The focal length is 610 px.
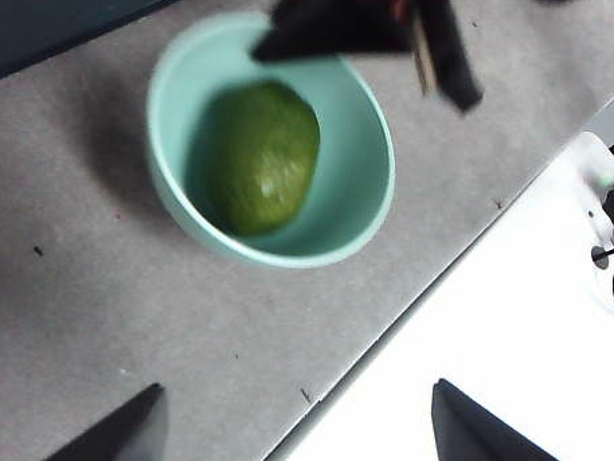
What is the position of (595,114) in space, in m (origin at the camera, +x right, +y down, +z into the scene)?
(0.258, -0.103, 0.555)

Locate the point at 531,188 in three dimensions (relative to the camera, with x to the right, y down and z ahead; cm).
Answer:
(17.6, -3.3, 48.3)

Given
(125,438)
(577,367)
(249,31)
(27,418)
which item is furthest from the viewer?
(577,367)

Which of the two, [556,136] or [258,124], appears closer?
[258,124]

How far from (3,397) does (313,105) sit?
0.21 meters

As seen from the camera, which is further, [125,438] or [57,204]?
[57,204]

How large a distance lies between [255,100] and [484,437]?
0.25m

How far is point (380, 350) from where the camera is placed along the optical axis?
37.0cm

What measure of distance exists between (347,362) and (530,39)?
35.8cm

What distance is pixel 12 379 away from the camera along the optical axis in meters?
0.27

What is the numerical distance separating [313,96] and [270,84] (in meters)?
0.03

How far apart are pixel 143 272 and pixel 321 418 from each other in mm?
127

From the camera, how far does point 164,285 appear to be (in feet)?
1.05

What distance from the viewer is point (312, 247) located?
31.5 cm

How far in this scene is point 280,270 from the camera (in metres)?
0.36

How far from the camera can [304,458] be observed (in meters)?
0.32

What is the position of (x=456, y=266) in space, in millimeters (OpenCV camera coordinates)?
(103, 25, 420)

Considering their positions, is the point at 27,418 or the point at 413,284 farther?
the point at 413,284

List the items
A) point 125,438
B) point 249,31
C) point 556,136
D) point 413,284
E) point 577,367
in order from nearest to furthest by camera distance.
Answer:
point 125,438 < point 249,31 < point 413,284 < point 577,367 < point 556,136

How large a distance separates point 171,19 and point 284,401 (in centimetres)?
23.9

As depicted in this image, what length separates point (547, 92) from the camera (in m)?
0.54

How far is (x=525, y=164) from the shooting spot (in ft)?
1.61

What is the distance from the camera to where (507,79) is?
515mm
